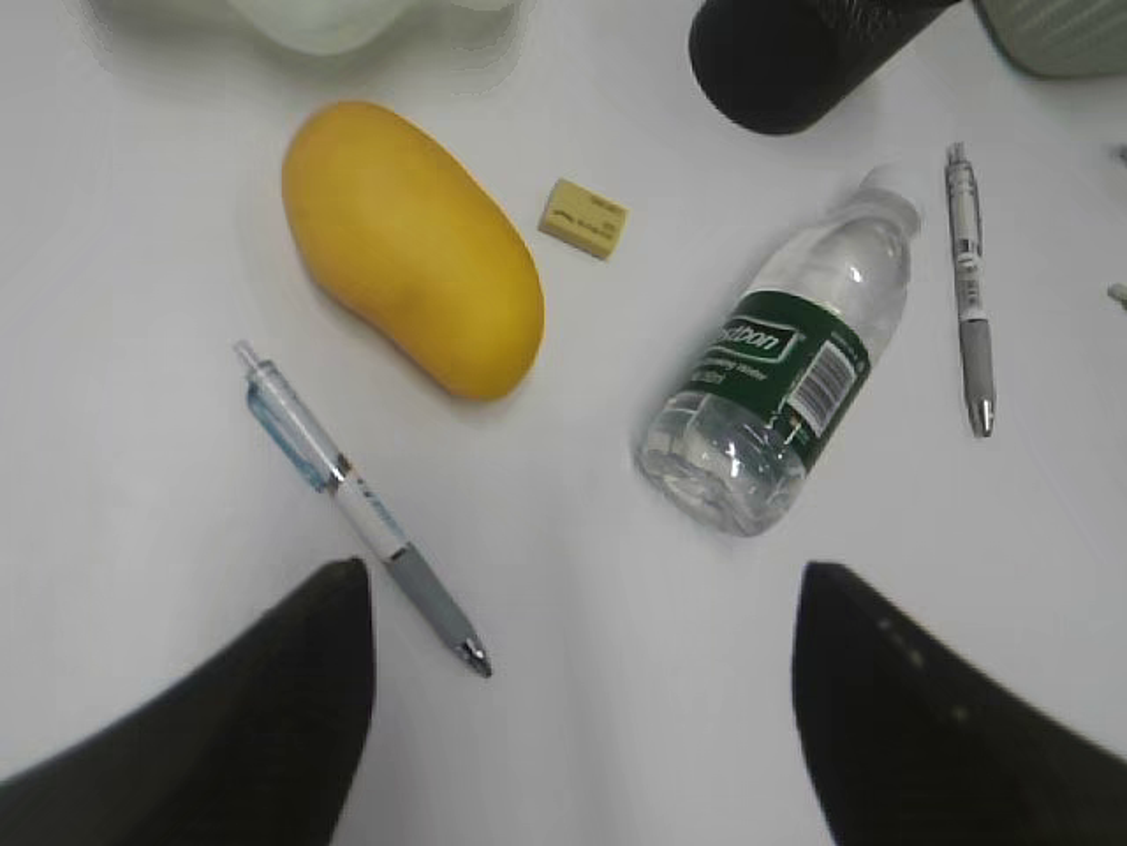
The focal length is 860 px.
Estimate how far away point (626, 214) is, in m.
0.359
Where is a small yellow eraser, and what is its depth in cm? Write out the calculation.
Location: (581, 219)
Opposite edges: (549, 203), (619, 236)
Apparent span = √((619 − 549)² + (236 − 203)²) = 77 px
Real span ≈ 3.2 cm
Distance from the camera = focal length × real span / apparent span = 860 × 3.2 / 77 = 35.7 cm
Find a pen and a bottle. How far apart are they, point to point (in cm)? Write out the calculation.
Pen: at (294, 430), depth ≈ 30.2 cm
Bottle: at (736, 439), depth ≈ 30.6 cm
Gap in the image plane ≈ 15.5 cm
Depth gap = 30.6 − 30.2 = 0.4 cm
Straight-line distance = √(gap in the image plane² + depth gap²) = √(15.5² + 0.4²) = 15.5 cm
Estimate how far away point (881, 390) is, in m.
0.392
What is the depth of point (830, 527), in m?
0.369
